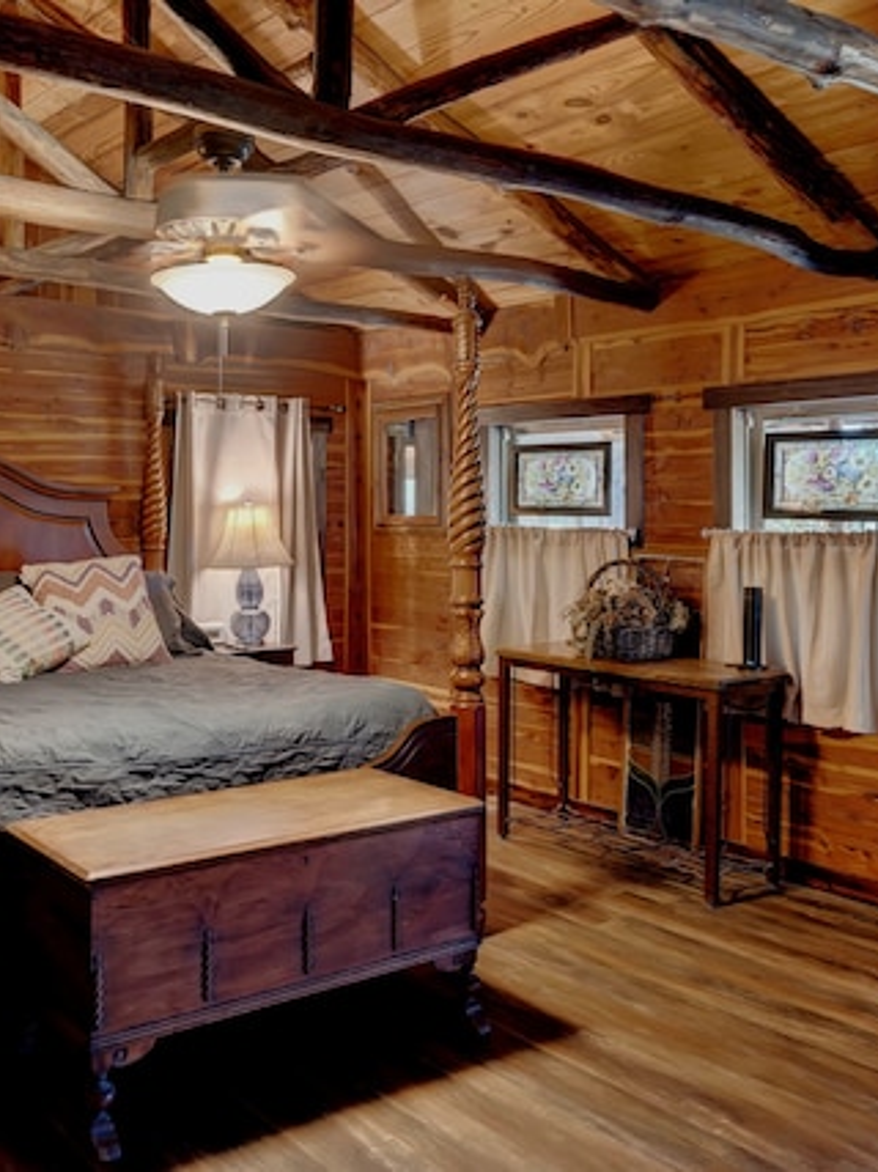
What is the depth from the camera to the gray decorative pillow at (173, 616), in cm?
500.8
